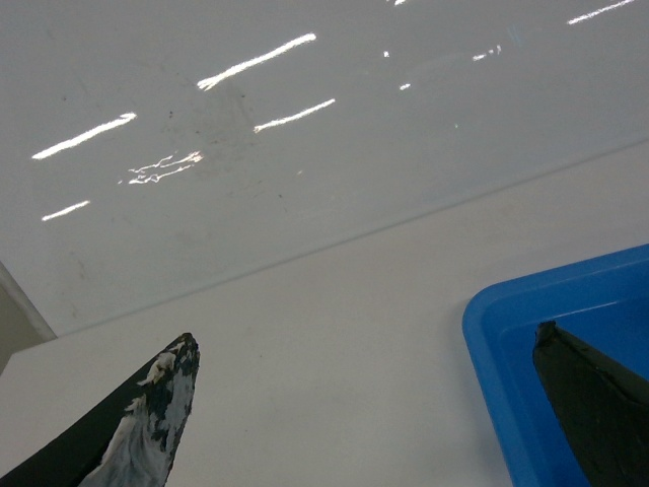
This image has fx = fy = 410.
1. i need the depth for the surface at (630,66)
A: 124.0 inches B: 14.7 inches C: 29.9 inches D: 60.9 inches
B
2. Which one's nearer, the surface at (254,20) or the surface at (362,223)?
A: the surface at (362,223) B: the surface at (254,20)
B
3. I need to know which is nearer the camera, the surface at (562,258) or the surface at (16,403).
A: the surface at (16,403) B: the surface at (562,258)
B
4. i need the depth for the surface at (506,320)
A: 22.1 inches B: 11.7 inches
B
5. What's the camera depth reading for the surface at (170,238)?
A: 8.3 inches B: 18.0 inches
B
